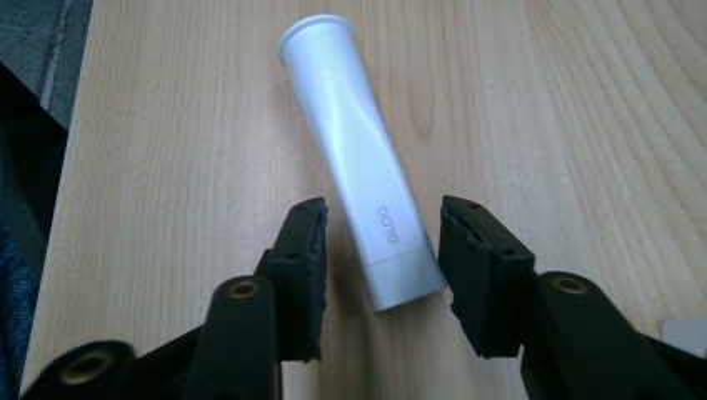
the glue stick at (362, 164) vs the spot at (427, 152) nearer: The glue stick at (362, 164)
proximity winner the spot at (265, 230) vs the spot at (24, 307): The spot at (265, 230)
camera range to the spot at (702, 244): 5 inches
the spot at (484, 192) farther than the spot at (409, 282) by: 1 inch
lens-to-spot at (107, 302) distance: 4 inches
